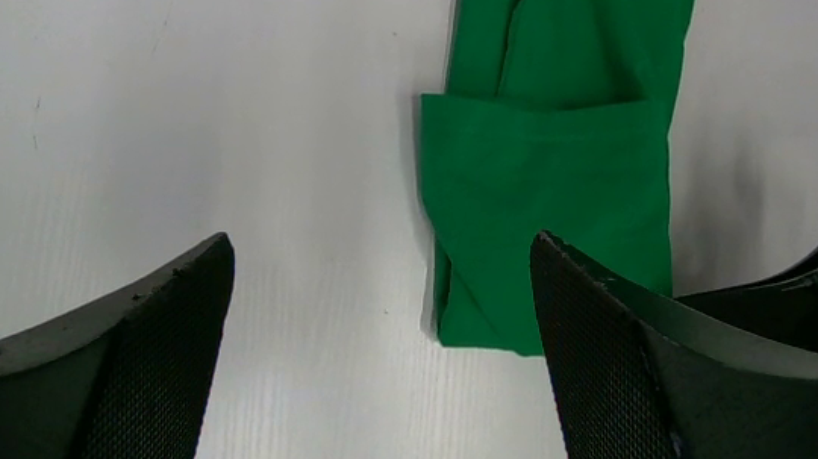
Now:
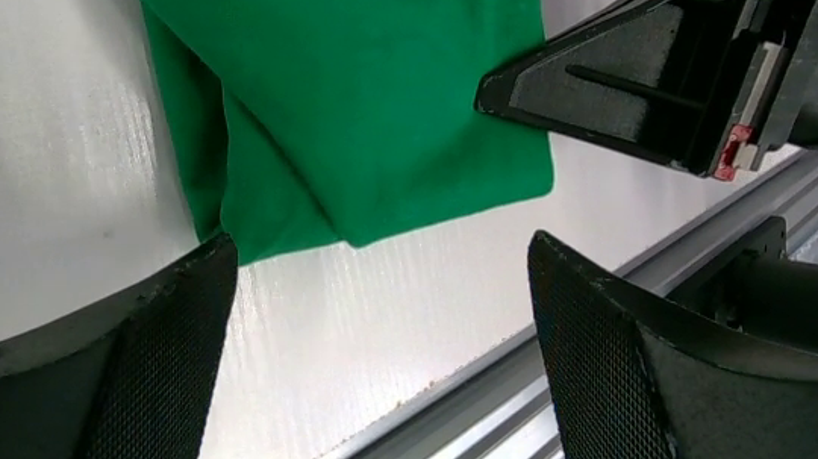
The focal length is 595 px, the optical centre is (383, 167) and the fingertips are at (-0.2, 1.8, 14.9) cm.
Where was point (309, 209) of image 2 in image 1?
[487, 328]
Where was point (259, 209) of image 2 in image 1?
[457, 319]
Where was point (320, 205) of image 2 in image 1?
[490, 332]
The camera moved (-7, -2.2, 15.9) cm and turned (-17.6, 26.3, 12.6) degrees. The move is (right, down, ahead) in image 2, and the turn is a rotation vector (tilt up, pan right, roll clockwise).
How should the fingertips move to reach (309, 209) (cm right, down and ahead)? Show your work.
In image 1: (487, 328)
Lens distortion: small
With the camera's turn undone = (487, 328) rotated by (17.6, -26.3, -12.6) degrees = (222, 145)
Shift in x = 222 - 309 = -87 px
Pixels from centre = 222 - 383 = -161 px
Depth = (focal length · move right - pixels from centre · move ahead) / shift = (595 · (-7) - (-161) · 15.9) / (-87) = (-4165 - (-2559.9)) / (-87) = -1605.1 / (-87) = 18.4 cm
Right of the camera = (x - centre x) · depth / focal length = (309 - 383) · 18.4 / 595 = -2.3 cm
Down from the camera = (y - centre y) · depth / focal length = (209 - 167) · 18.4 / 595 = 1.3 cm
Offset = (right, down, depth) - fingertips = (-2.3, 1.3, 18.4) - (-0.2, 1.8, 14.9) = (-2.1, -0.5, 3.5) cm
Would the fingertips close on that exact spot? no
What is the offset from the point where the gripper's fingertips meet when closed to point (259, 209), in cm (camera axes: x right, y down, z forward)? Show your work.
In image 1: (457, 319)
Lens distortion: small
With the camera's turn undone = (457, 319) rotated by (17.6, -26.3, -12.6) degrees = (190, 145)
Shift in x = 190 - 259 = -69 px
Pixels from centre = 190 - 383 = -193 px
Depth = (focal length · move right - pixels from centre · move ahead) / shift = (595 · (-7) - (-193) · 15.9) / (-69) = (-4165 - (-3068.7)) / (-69) = -1096.3 / (-69) = 15.9 cm
Right of the camera = (x - centre x) · depth / focal length = (259 - 383) · 15.9 / 595 = -3.3 cm
Down from the camera = (y - centre y) · depth / focal length = (209 - 167) · 15.9 / 595 = 1.1 cm
Offset = (right, down, depth) - fingertips = (-3.3, 1.1, 15.9) - (-0.2, 1.8, 14.9) = (-3.1, -0.7, 1.0) cm
Would the fingertips close on that exact spot? maybe
